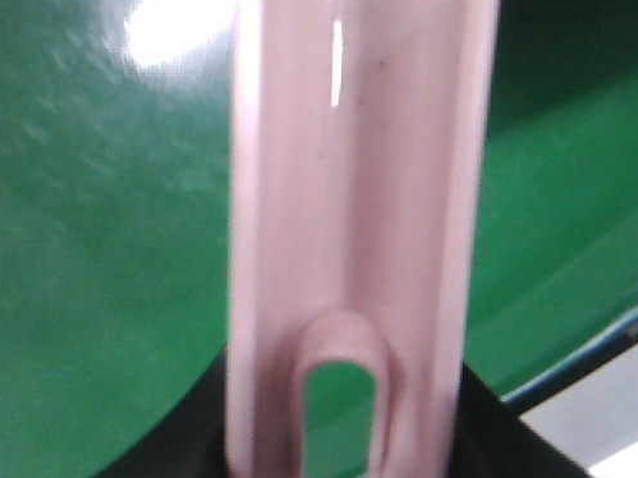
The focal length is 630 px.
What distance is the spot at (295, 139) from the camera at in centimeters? 9.9
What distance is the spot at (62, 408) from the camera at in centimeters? 27.4
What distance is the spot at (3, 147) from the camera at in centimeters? 19.9
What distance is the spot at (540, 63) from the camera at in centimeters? 16.6
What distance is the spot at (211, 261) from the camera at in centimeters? 21.8
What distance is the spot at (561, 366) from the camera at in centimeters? 23.2
